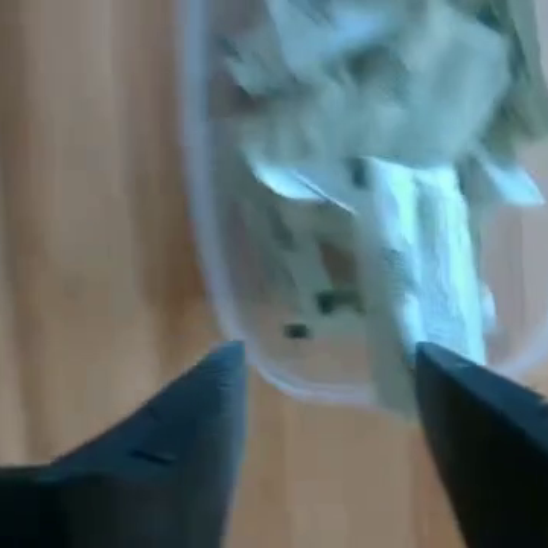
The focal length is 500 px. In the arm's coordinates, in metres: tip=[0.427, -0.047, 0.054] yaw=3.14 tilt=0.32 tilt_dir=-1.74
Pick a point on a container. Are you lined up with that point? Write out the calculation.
Container: pixel (533, 241)
Spot straight below the gripper: (308, 323)
Offset right in the picture ≈ 0.081 m
Offset up in the picture ≈ 0.028 m
Picture right, in the arm's axes = (cos(yaw), sin(yaw)) = (cos(3.14), sin(3.14)) = (-1.000, 0.002)
Picture up, in the arm's axes = (-sin(yaw), cos(yaw)) = (-0.002, -1.000)
Move = offset right * picture right + offset up * picture up = 0.081 * (-1.000, 0.002) + 0.028 * (-0.002, -1.000) = (-0.081, -0.028) m
Goal = tip + move = (0.427, -0.047) + (-0.081, -0.028) = (0.346, -0.075) m
Distance to move = sqrt((-0.081)^2 + (-0.028)^2) = 0.086 m
Lined up (within 0.02 m)? 0.086 >= 0.02, so no
